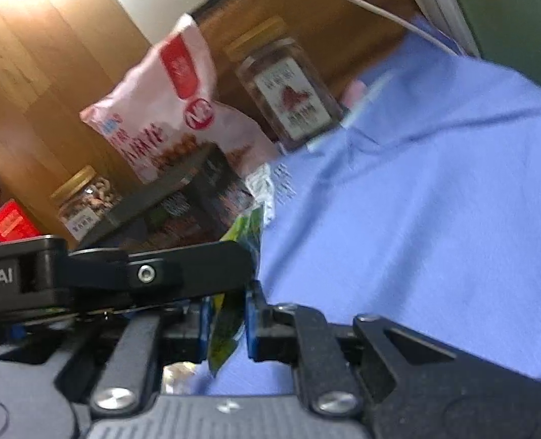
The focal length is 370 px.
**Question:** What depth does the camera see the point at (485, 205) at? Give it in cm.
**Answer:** 21.4 cm.

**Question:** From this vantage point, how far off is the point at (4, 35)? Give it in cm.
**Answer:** 48.1 cm.

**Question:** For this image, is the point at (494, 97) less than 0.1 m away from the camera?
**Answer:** No.

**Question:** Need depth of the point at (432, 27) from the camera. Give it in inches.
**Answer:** 17.7 in.

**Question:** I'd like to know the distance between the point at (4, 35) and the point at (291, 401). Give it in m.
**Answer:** 0.724 m.

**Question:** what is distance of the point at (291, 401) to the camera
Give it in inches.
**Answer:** 2.4 in.

